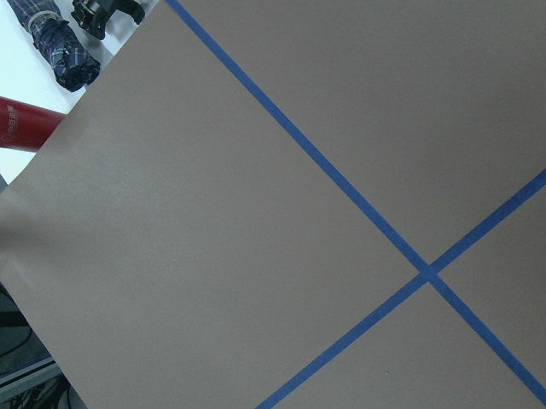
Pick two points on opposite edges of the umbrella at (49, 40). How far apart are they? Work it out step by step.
Real size ~ 5.3 cm
Endpoints: (37, 49), (70, 28)
Size in the image = sqrt((70 - 37)**2 + (49 - 28)**2) = 39 px
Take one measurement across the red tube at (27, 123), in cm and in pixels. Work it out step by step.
Real size ~ 5.9 cm
Endpoints: (21, 149), (32, 105)
Size in the image = sqrt((32 - 21)**2 + (149 - 105)**2) = 45 px
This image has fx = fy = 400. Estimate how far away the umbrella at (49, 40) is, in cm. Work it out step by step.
Depth = focal length * real size / size in the image = 400 * 5.3 / 39 = 54.4 cm
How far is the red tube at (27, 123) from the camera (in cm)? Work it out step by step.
Depth = focal length * real size / size in the image = 400 * 5.9 / 45 = 52.4 cm
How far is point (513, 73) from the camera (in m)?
0.34
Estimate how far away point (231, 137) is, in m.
0.41
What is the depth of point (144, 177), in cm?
44.5
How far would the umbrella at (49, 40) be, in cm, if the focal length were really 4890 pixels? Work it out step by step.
Depth = focal length * real size / size in the image = 4890 * 5.3 / 39 = 664.5 cm
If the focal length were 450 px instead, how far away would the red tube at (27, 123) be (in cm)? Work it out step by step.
Depth = focal length * real size / size in the image = 450 * 5.9 / 45 = 59.0 cm
